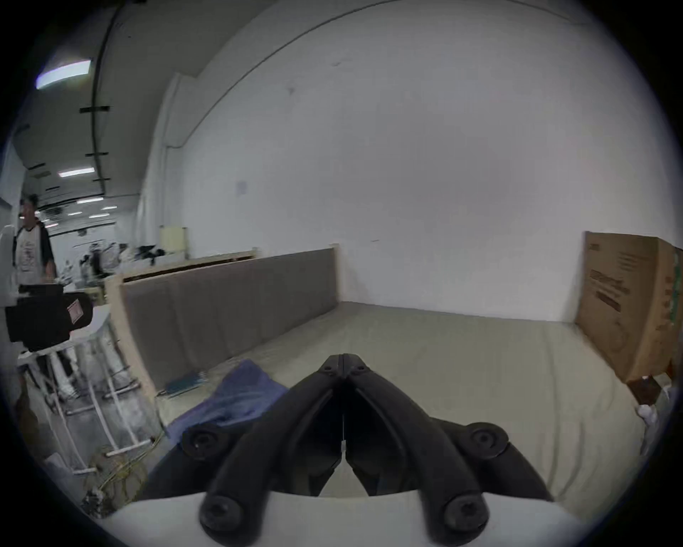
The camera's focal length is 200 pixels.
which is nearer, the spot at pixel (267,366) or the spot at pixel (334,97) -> The spot at pixel (267,366)
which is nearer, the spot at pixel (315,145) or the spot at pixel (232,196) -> The spot at pixel (315,145)
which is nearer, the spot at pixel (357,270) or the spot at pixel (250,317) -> The spot at pixel (250,317)
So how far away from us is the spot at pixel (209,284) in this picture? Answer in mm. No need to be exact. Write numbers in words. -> Five hundred ninety-one millimetres
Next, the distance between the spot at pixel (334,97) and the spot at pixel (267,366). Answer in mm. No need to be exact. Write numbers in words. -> One thousand six hundred seventy-nine millimetres
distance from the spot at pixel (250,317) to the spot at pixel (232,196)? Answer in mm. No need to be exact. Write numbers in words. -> One thousand seven hundred fifty-one millimetres
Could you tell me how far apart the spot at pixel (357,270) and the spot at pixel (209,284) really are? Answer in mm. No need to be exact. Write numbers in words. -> Eight hundred seventy-seven millimetres
